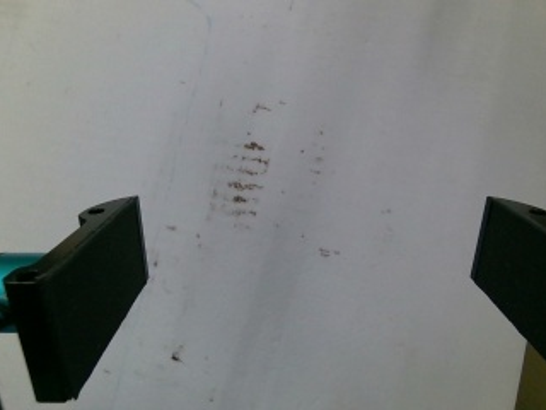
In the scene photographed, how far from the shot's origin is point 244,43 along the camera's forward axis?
31.8 cm

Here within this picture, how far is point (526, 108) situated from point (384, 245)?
159mm

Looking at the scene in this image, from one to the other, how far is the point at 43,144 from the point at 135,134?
0.273 feet

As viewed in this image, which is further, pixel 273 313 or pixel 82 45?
pixel 82 45

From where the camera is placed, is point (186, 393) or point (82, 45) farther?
point (82, 45)

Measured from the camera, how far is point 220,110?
0.313 meters

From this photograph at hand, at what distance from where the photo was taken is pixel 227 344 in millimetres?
294

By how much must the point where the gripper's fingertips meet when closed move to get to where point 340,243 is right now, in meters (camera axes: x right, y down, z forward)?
(0.043, 0.023, 0.181)

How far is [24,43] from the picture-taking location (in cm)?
33.4

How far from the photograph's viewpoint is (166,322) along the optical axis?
0.299m

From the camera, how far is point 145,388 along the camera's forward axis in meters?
0.296

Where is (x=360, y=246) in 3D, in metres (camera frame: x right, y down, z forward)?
(0.070, 0.033, 0.293)

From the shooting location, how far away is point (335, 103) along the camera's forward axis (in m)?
0.306

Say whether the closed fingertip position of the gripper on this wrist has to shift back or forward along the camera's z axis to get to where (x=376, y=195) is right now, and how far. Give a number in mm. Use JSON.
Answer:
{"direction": "forward", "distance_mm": 183}

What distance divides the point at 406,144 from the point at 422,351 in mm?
162

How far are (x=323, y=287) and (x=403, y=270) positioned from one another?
64 mm

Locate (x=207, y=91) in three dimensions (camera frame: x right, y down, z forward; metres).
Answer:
(-0.056, -0.097, 0.316)

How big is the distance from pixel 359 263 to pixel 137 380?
0.657 feet

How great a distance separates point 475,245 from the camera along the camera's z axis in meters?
0.286

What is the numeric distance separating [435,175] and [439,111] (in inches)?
2.05

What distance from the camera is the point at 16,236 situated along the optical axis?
0.316 m

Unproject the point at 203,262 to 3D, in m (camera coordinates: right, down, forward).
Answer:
(-0.056, 0.046, 0.302)

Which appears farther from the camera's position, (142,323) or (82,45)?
(82,45)

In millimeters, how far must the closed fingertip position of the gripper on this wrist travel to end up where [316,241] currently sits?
186

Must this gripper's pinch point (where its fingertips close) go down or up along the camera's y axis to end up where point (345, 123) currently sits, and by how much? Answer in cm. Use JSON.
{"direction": "up", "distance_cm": 7.4}
